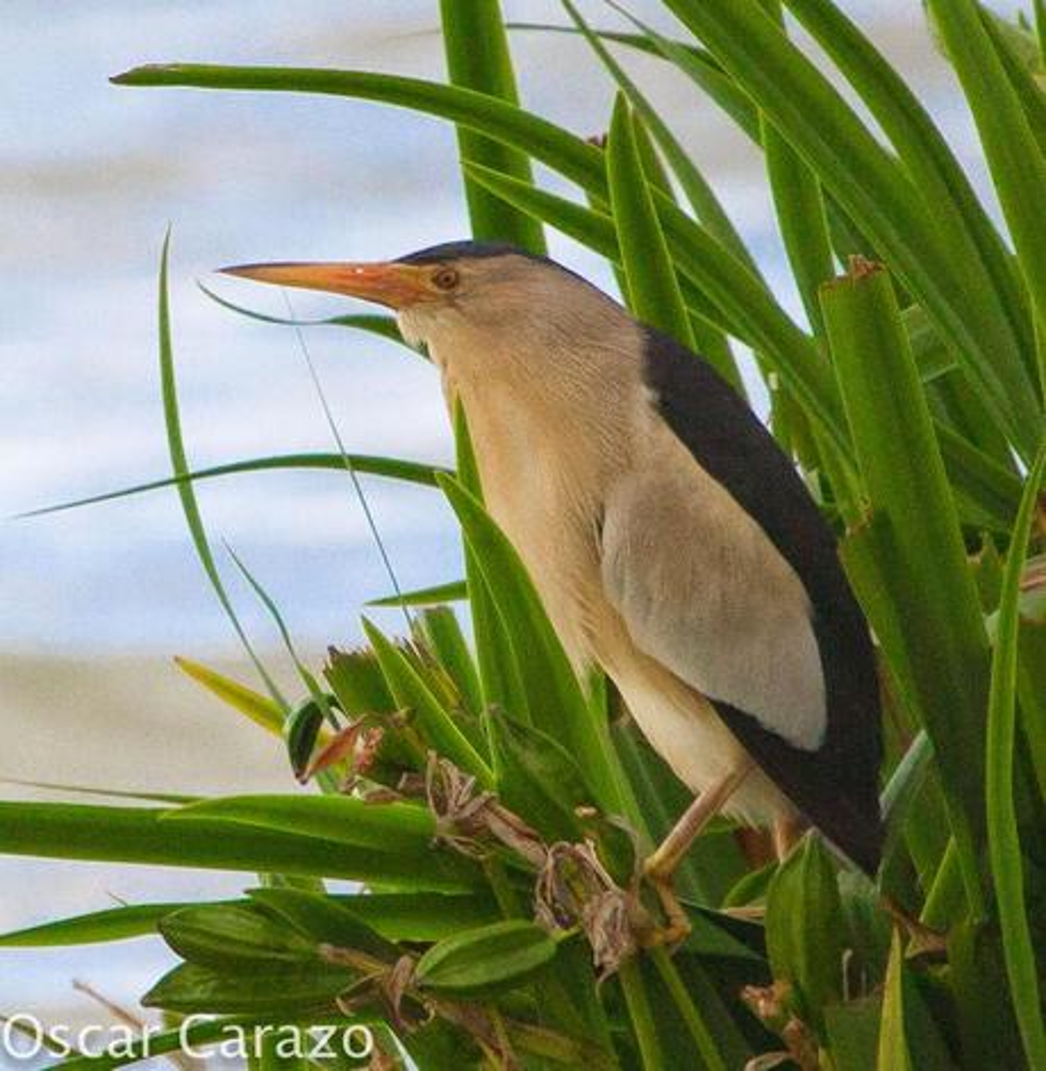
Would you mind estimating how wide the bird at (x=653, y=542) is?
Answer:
7.5 centimetres
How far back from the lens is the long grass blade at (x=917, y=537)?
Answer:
81.4 centimetres
